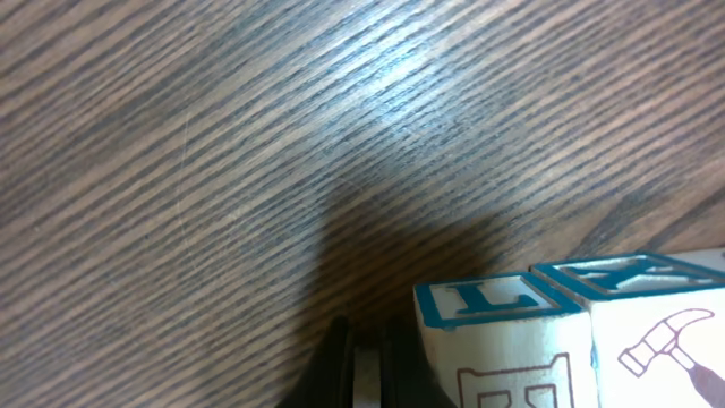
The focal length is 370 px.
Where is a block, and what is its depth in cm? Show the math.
Pixel: (504, 329)
Edge pixels: (426, 351), (590, 337)
Span in the image = sqrt((590 - 426)**2 + (351 - 337)**2) = 165 px
Real span ~ 3.0 cm
Depth = focal length * real span / span in the image = 370 * 3.0 / 165 = 6.7 cm
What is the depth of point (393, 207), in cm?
9.5
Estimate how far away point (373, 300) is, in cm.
9.7
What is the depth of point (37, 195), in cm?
10.1
